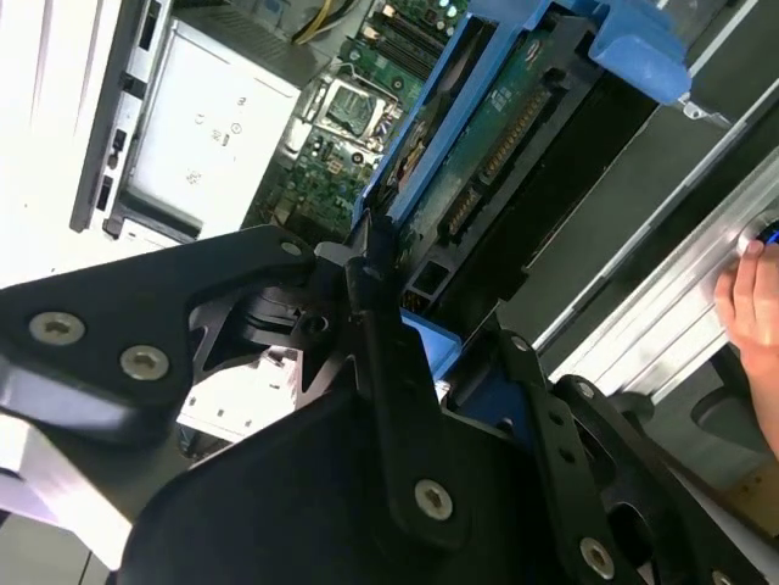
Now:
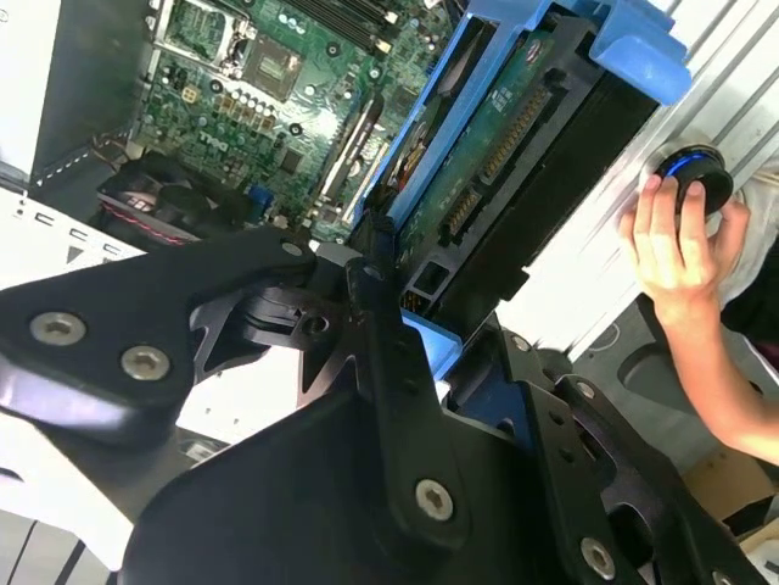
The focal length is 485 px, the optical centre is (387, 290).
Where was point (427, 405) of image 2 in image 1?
on the gripper
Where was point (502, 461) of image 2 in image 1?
on the gripper
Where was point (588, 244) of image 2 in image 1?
[681, 298]
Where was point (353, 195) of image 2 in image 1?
hidden
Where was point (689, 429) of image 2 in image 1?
[723, 454]
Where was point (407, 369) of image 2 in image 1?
on the gripper
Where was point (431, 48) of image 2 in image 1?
hidden
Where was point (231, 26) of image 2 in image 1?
[381, 108]
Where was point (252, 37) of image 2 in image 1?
[397, 116]
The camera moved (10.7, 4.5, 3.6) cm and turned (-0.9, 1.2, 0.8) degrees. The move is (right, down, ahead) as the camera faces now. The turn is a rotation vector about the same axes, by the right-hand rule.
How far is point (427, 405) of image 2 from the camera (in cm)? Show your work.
In image 1: it moves with the camera, so can't triangulate
Estimated depth ≈ 8.0 cm
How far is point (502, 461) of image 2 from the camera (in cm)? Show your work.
In image 1: it moves with the camera, so can't triangulate
Estimated depth ≈ 8.5 cm
